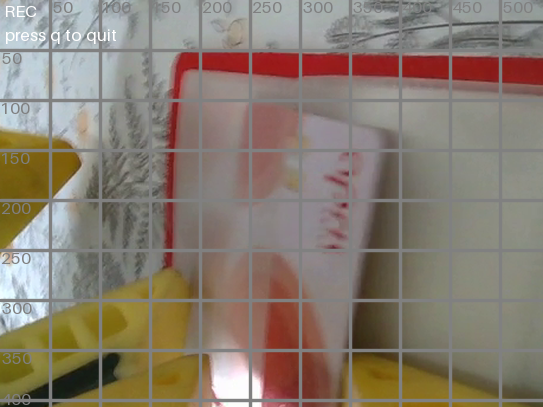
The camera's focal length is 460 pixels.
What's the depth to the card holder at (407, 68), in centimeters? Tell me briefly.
8.9 centimeters, roughly.
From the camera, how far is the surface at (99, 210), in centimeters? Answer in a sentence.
I'd say 21.6 centimeters.
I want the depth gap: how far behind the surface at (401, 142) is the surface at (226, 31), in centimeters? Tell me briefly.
Roughly 5.4 centimeters farther from the camera.
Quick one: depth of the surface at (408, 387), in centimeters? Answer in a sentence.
It's roughly 7.4 centimeters from the lens.
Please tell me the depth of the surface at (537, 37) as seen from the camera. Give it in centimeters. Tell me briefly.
Around 7.5 centimeters.
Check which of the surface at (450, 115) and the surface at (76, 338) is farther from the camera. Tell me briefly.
Probably the surface at (76, 338).
